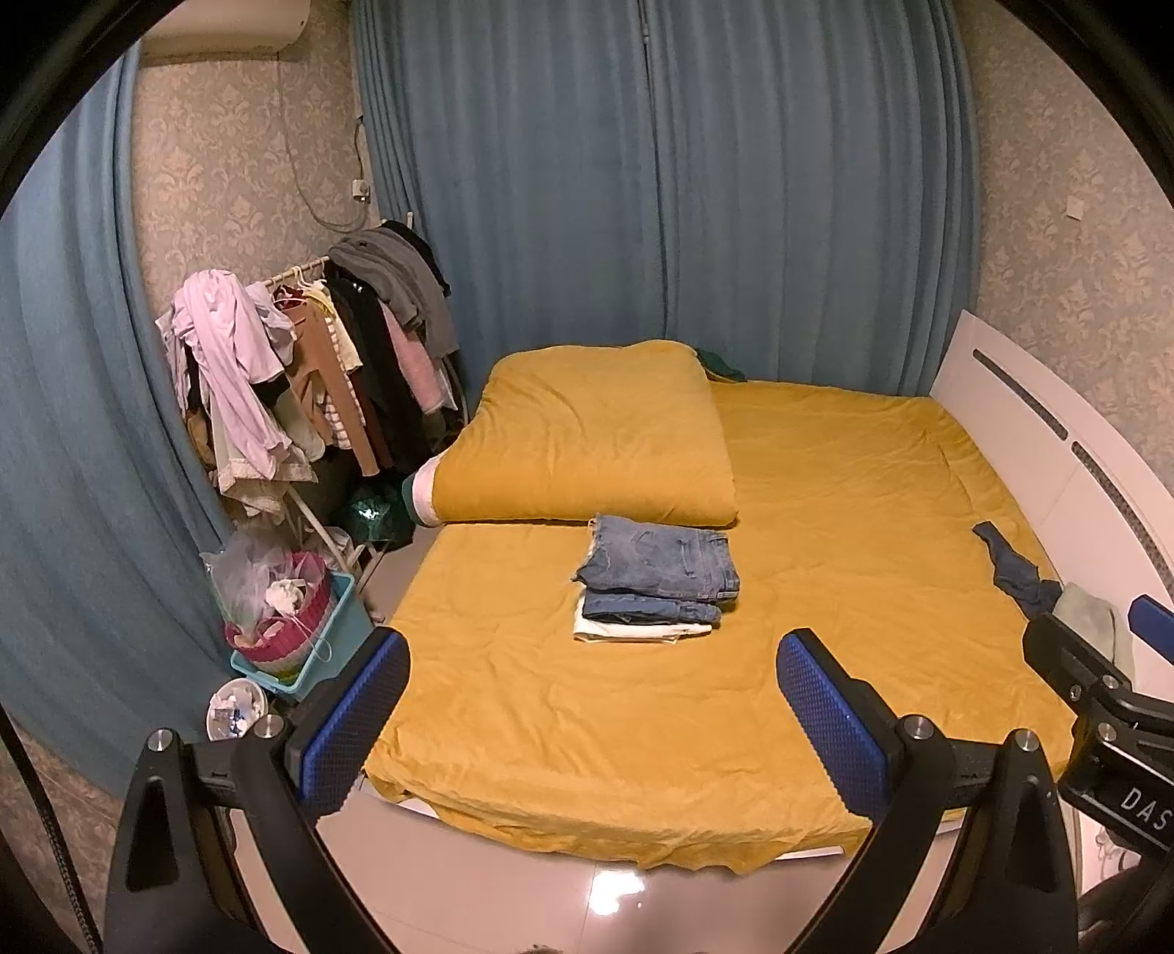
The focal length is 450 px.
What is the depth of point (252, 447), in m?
0.950
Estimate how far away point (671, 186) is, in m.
1.464
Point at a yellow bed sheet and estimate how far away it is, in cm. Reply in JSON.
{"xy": [540, 740], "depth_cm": 74.3}
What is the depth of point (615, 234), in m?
1.667
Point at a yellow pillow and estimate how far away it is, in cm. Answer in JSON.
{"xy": [572, 432], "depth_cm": 128.2}
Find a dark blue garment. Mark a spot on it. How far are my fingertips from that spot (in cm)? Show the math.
Where the fingertips would meet: pixel (585, 614), depth ~ 13.1 cm
Dark blue garment: pixel (633, 558), depth ~ 92.6 cm
Forward = object depth - fingertip depth = 92.6 - 13.1 = 79.5 cm
Right of the fingertips ~ 9.7 cm
Down from the fingertips ~ 9.2 cm
Straight-line distance = sqrt(forward**2 + right**2 + down**2) = sqrt(79.5**2 + 9.7**2 + 9.2**2) = 80.6 cm
